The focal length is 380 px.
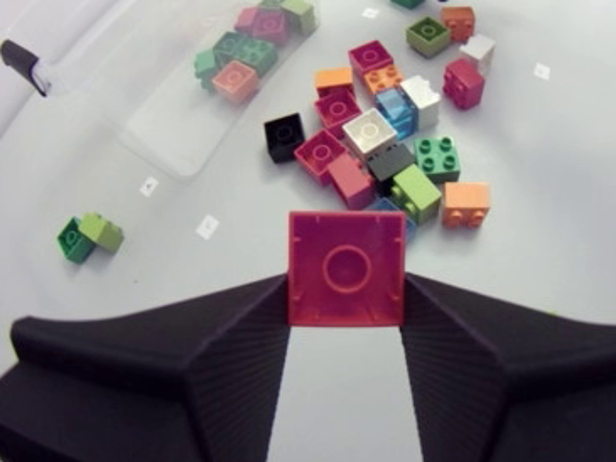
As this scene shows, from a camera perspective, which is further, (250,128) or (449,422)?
(250,128)

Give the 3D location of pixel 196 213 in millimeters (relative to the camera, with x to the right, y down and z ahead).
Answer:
(-97, -14, 322)

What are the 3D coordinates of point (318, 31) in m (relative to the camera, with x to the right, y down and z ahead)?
(0.008, -0.214, 0.371)

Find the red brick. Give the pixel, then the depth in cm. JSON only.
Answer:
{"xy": [346, 263], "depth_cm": 10.5}

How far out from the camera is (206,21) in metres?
0.239

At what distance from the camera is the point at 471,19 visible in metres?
0.297

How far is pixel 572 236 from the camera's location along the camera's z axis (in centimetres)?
24.2

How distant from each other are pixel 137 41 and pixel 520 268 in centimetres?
30.1

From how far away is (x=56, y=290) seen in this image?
13.08 inches

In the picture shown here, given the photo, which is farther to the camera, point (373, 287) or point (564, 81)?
point (564, 81)

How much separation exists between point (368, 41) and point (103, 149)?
1.027 ft

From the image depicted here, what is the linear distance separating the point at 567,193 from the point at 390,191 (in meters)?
0.147

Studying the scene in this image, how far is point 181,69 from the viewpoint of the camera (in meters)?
0.248

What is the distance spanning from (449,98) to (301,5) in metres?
0.170

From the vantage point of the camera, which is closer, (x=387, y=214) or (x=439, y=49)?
(x=387, y=214)

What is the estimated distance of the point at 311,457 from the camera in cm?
23.6

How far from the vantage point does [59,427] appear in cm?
4.1

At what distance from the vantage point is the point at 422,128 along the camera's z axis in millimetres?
299
